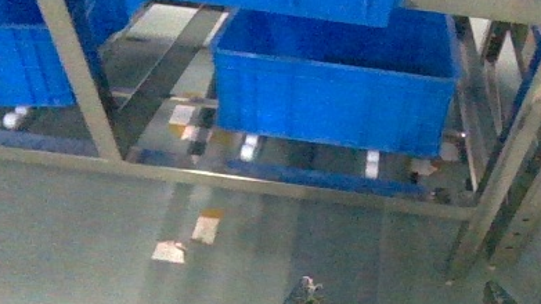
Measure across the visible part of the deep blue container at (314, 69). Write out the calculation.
Physical size ≈ 40.6 cm
Edges: (214, 56), (453, 88)
Apparent size = √((453 − 214)² + (88 − 56)²) = 241 px
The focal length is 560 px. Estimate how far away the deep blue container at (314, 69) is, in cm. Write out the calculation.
Distance from the camera = focal length × physical size / apparent size = 560 × 40.6 / 241 = 94.3 cm
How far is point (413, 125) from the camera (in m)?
0.99
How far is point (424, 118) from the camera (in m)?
0.98
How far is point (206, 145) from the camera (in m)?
1.36
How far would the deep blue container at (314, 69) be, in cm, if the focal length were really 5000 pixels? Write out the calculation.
Distance from the camera = focal length × physical size / apparent size = 5000 × 40.6 / 241 = 842.3 cm
